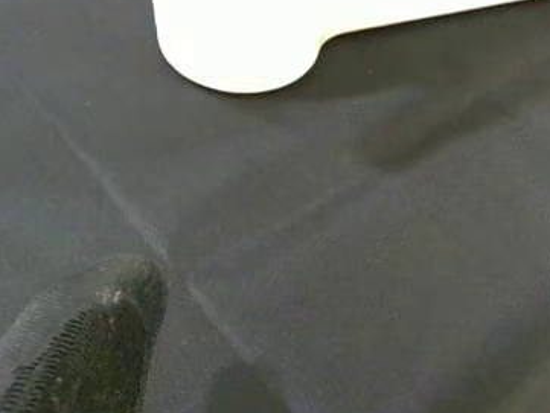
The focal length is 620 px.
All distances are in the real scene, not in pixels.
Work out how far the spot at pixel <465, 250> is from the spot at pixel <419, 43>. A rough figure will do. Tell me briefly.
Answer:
About 4 inches, straight-line.
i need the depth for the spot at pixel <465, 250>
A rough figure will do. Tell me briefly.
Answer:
About 8 inches from the camera.
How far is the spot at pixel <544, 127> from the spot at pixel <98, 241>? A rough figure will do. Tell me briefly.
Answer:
My estimate is 7 inches.
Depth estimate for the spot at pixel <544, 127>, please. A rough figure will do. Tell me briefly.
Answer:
About 9 inches from the camera.
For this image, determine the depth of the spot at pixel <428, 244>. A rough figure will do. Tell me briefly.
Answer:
8 inches or so.
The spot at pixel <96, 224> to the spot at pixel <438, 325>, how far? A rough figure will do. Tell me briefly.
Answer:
About 4 inches.
